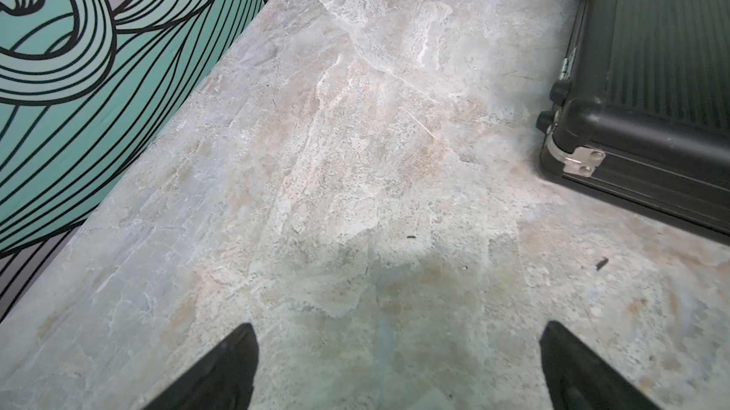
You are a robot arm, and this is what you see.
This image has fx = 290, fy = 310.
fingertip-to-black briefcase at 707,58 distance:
226 millimeters
